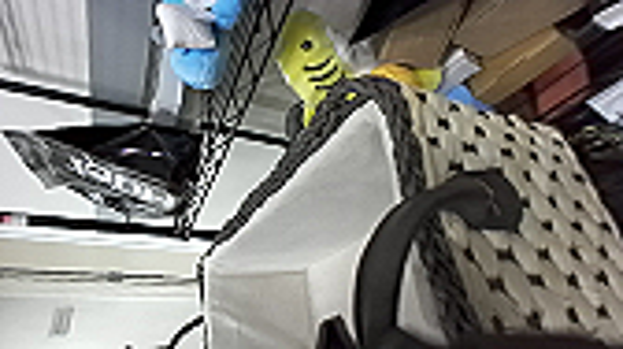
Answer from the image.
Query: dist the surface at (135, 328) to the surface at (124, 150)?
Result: 8.7 feet
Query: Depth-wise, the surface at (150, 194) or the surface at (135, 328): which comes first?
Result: the surface at (150, 194)
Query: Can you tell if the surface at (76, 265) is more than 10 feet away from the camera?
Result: no
